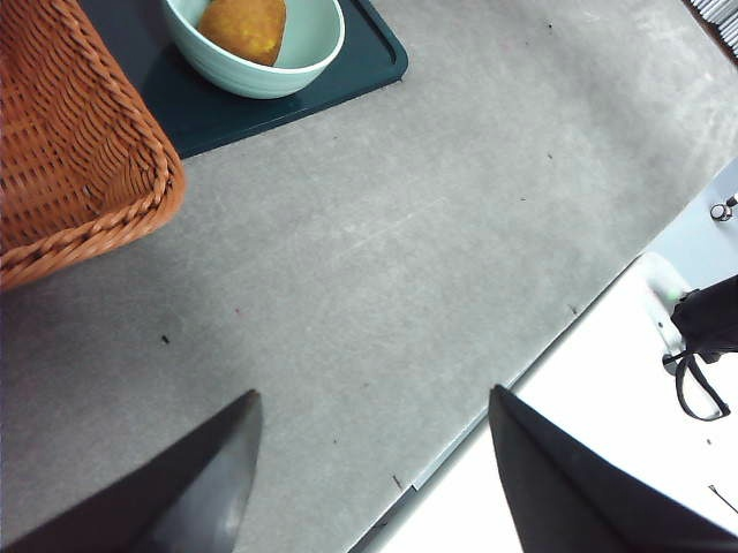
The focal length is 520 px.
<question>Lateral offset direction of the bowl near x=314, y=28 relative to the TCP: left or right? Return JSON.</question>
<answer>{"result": "left"}</answer>
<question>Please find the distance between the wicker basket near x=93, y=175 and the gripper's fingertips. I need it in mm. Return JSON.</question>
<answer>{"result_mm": 242}</answer>
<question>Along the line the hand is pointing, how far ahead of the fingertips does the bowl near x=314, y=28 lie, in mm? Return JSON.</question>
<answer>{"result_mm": 319}</answer>
